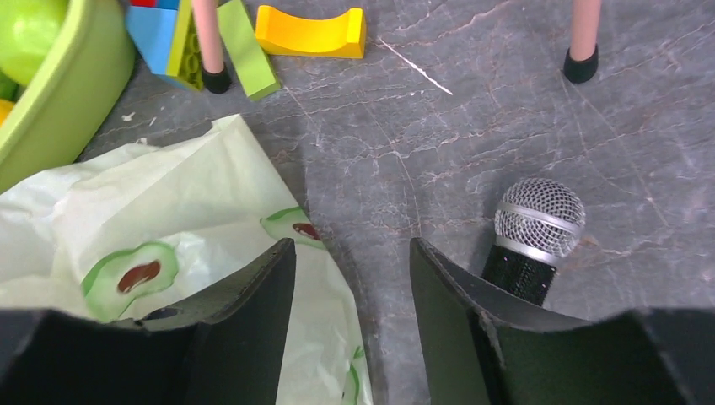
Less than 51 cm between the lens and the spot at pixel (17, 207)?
yes

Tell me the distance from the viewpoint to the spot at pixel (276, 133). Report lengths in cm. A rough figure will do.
28 cm

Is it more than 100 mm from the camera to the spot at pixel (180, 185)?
yes

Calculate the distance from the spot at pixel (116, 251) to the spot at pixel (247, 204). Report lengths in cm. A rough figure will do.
8 cm

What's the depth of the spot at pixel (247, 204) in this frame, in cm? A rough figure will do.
23 cm

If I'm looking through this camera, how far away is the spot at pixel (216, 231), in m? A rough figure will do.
0.20 m

